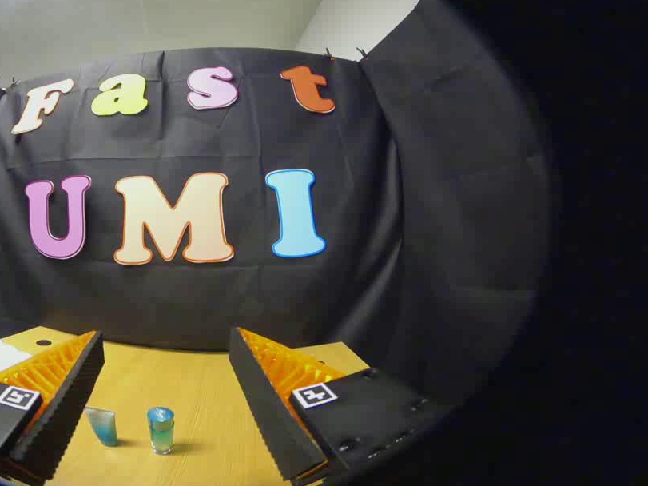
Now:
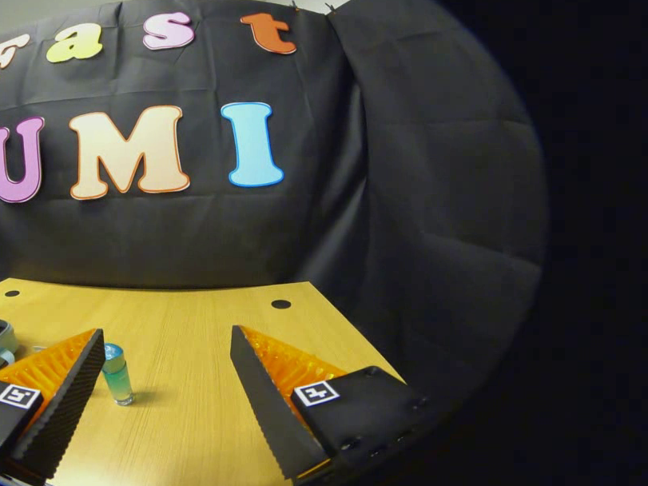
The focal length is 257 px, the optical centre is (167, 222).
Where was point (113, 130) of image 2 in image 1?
[160, 196]
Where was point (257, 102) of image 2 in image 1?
[300, 169]
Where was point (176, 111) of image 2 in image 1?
[222, 179]
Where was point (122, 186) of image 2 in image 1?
[167, 254]
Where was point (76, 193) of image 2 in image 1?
[120, 257]
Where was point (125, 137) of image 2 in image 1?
[172, 204]
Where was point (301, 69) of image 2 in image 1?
[341, 129]
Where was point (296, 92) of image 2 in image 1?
[337, 155]
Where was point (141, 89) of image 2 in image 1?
[187, 153]
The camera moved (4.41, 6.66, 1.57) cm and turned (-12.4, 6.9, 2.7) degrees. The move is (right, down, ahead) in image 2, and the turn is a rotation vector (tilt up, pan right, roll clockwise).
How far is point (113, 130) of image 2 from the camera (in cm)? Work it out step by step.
Same point in image 1: (160, 196)
Lens distortion: too large to triangulate
Depth by eye ≈ 76.9 cm
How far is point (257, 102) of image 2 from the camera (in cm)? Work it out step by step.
Same point in image 1: (300, 169)
Lens distortion: too large to triangulate
Depth by eye ≈ 75.4 cm
